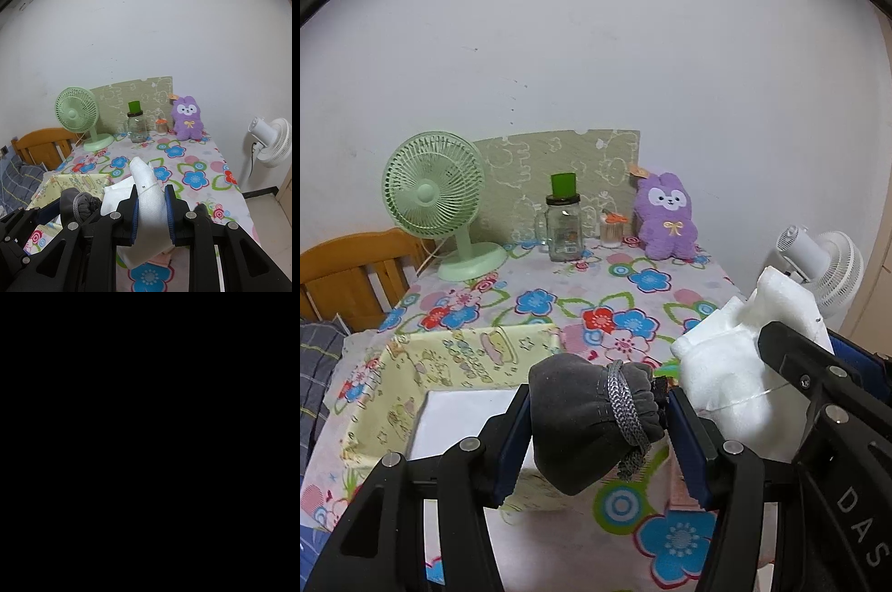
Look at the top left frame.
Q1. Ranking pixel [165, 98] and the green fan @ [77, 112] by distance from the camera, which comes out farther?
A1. pixel [165, 98]

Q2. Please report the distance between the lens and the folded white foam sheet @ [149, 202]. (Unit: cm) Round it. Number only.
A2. 9

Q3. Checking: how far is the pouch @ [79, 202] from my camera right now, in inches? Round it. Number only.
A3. 5

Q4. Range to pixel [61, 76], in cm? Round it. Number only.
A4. 65

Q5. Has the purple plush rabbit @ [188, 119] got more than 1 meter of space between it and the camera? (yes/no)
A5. no

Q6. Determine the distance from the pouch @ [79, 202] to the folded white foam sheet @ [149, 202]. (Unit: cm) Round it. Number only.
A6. 8

